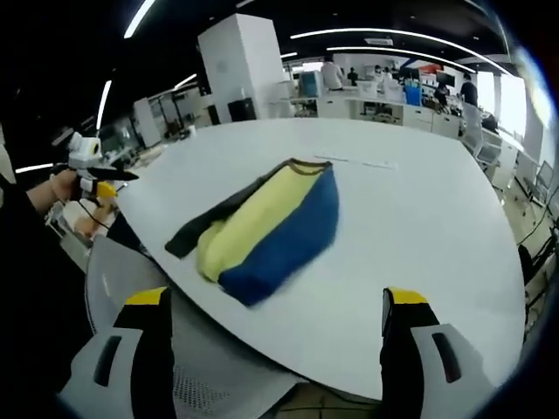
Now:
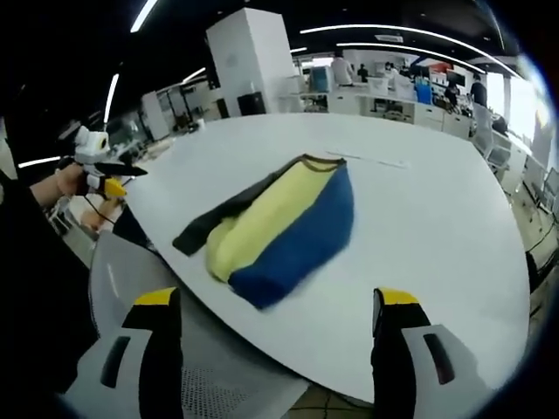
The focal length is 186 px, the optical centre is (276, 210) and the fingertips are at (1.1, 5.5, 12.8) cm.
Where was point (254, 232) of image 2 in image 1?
[242, 234]
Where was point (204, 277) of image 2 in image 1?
[195, 278]
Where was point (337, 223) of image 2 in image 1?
[322, 223]
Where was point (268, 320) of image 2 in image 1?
[257, 317]
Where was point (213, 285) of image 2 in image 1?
[204, 285]
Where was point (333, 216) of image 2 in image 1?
[318, 216]
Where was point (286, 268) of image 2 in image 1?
[272, 267]
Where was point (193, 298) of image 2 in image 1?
[185, 298]
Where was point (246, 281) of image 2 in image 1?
[235, 280]
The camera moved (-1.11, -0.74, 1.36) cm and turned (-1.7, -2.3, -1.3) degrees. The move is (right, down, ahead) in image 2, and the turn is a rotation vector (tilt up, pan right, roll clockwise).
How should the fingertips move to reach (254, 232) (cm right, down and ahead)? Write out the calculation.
Same point in image 1: (242, 234)
Lens distortion: small
Without the rotation = (242, 234) rotated by (1.7, 2.3, 1.3) degrees = (249, 228)
Disparity in x = 249 − 254 = -5 px, too small to triangulate
Depth by eye ≈ 35.0 cm
Right of the camera = (x − centre x) × depth / focal length = (254 − 276) × 35.0 / 186 = -4.1 cm
Down from the camera = (y − centre y) × depth / focal length = (232 − 210) × 35.0 / 186 = 4.1 cm
Offset = (right, down, depth) − fingertips = (-4.1, 4.1, 35.0) − (1.1, 5.5, 12.8) = (-5.2, -1.4, 22.2) cm
If I closed now, would that point be between the fingertips? no
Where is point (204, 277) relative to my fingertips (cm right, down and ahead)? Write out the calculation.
Same point in image 1: (195, 278)
Lens distortion: too large to triangulate
Depth by eye ≈ 31.4 cm
Right of the camera ≈ -13.3 cm
Down from the camera ≈ 12.5 cm
Offset = (right, down, depth) − fingertips = (-13.3, 12.5, 31.4) − (1.1, 5.5, 12.8) = (-14.4, 7.0, 18.6) cm
If I closed now, would that point be between the fingertips? no
